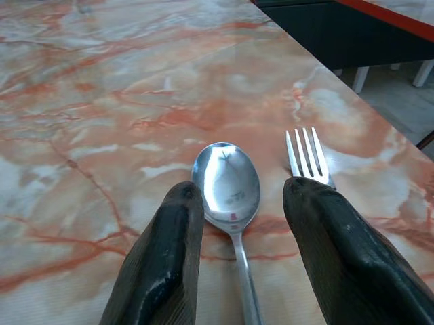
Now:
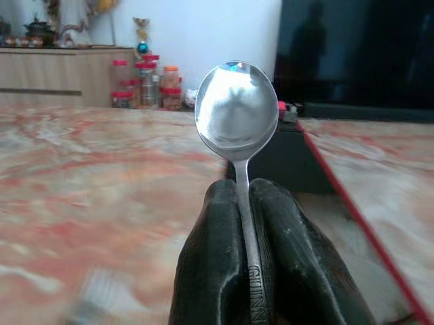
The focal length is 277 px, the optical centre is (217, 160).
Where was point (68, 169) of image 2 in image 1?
[98, 63]
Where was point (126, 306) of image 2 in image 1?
[352, 162]
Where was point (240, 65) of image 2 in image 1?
moved
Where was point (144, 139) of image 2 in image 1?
[154, 19]
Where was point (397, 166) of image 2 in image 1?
out of view
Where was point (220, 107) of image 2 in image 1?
moved
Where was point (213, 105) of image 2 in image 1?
moved
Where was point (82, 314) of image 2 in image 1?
hidden
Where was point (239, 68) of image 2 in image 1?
moved
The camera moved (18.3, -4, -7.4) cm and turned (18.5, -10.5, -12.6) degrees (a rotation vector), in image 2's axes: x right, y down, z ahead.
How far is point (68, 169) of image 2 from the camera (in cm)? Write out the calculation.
In image 1: (98, 63)
Lens distortion: small
Corrected for the turn = (98, 63) rotated by (-18.5, 10.5, 12.6) degrees = (172, 143)
Parallax in x = 172 − 68 = 104 px
Pixels from centre = 172 − 217 = -45 px
Depth = (focal length × move right − pixels from centre × move ahead) ÷ parallax = (277 × 18.3 − (-45) × (-7.4)) ÷ 104 = (5069.1 − 333) ÷ 104 = 4736.1 ÷ 104 = 45.5 cm
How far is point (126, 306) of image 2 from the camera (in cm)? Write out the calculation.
In image 1: (352, 162)
Lens distortion: small
Corrected for the turn = (352, 162) rotated by (-18.5, 10.5, 12.6) degrees = (421, 304)
Parallax in x = 421 − 126 = 295 px
Pixels from centre = 421 − 217 = 204 px
Depth = (focal length × move right − pixels from centre × move ahead) ÷ parallax = (277 × 18.3 − 204 × (-7.4)) ÷ 295 = (5069.1 − (-1509.6)) ÷ 295 = 6578.7 ÷ 295 = 22.3 cm
